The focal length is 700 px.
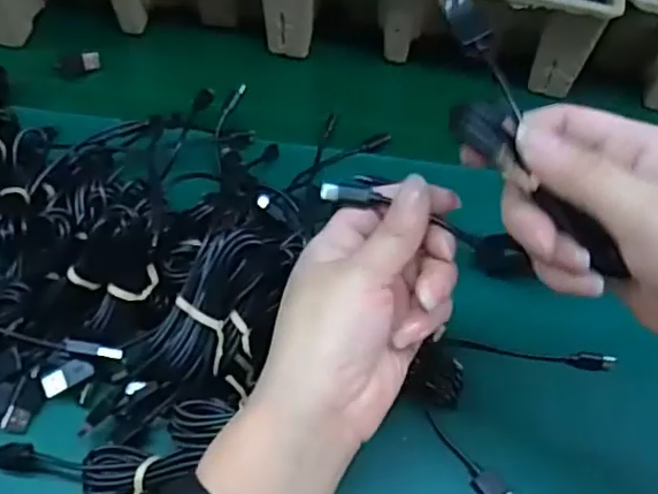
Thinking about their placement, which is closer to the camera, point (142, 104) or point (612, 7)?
point (612, 7)

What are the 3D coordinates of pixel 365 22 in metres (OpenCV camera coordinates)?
(0.034, -0.198, 0.626)

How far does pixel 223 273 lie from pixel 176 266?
55 mm

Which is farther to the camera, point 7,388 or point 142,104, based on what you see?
point 142,104

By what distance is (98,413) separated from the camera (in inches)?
15.18

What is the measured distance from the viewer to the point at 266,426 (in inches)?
10.72

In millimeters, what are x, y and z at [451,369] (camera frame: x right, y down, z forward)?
(75, 74, 422)

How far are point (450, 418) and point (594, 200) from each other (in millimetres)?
203

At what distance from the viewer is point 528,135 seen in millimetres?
261

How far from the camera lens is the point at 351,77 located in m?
0.643

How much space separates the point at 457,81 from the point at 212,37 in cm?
22.0

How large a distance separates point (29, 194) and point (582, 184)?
1.098 ft

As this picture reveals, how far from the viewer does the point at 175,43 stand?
0.629m

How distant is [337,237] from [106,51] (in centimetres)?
39.6

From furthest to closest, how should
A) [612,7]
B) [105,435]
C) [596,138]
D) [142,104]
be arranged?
[142,104] → [612,7] → [105,435] → [596,138]

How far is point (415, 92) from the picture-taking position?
64.1 cm

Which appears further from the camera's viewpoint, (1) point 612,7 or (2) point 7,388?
(1) point 612,7

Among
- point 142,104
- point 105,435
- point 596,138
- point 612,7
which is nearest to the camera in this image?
point 596,138

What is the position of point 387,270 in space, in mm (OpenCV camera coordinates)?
(25, 10, 292)

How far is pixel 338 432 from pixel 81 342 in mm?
186

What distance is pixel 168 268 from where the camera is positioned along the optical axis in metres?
0.418

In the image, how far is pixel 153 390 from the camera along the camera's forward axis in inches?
15.88

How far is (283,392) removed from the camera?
0.273 m
